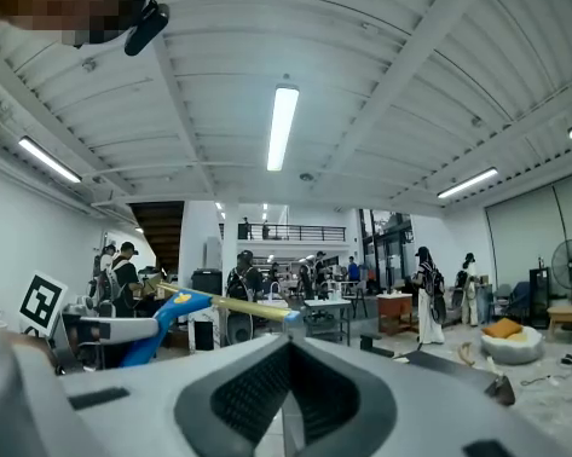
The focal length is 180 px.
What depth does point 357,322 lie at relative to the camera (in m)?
3.10

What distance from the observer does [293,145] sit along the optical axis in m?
2.37

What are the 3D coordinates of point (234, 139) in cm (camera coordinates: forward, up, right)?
(224.1, 115.2, -66.9)

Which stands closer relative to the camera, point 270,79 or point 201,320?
point 270,79

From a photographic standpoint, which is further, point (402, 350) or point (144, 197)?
point (144, 197)

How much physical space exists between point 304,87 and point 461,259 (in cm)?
499.3

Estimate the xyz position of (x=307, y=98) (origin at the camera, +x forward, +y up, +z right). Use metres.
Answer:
(1.664, 1.319, 0.206)

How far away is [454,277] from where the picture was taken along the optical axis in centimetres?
349.4

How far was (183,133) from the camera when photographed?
5.961 ft

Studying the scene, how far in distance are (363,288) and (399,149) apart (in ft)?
8.91

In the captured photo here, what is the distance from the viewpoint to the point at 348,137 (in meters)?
2.04

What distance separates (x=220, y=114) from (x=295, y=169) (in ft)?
4.62

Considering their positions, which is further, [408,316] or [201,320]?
[408,316]

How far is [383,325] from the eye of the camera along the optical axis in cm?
297.2

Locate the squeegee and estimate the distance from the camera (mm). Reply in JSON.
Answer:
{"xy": [185, 300], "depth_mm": 230}

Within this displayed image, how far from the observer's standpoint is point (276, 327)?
293.9 cm

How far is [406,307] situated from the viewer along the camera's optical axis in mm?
2917

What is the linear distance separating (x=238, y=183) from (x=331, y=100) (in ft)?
7.03
